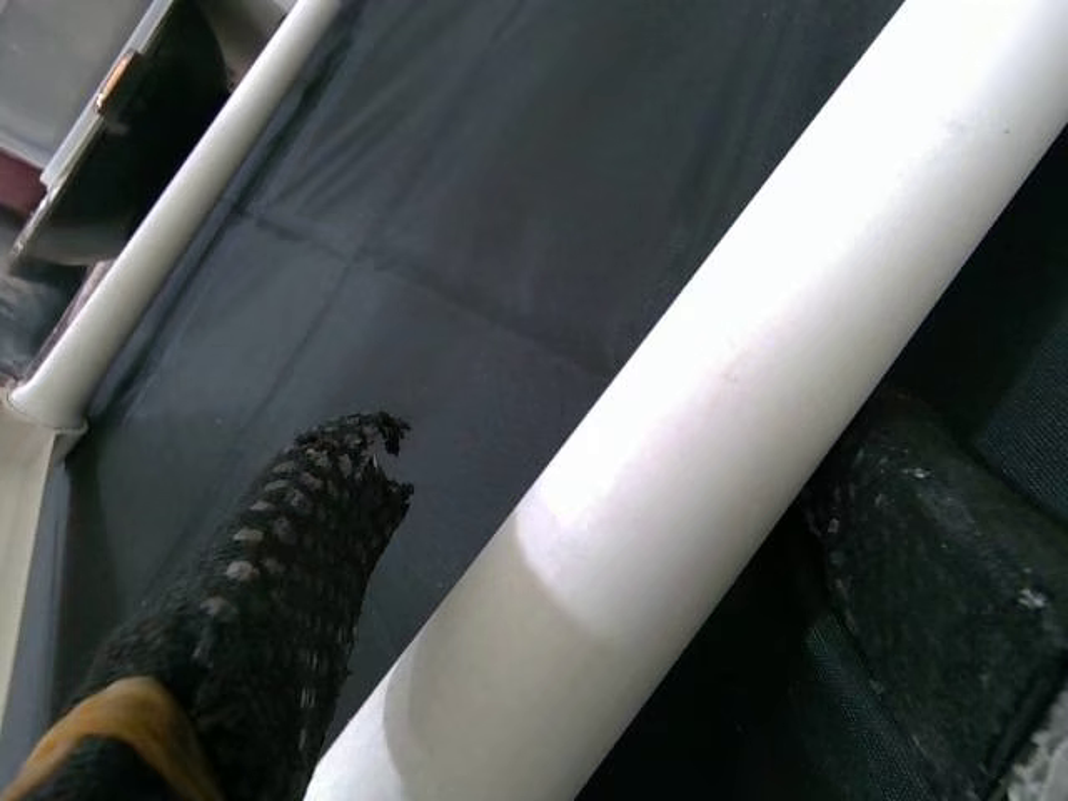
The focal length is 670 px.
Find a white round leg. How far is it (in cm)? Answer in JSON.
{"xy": [718, 419], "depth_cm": 8.3}
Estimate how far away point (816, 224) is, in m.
0.087
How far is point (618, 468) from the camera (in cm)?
8.9
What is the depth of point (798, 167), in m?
0.094
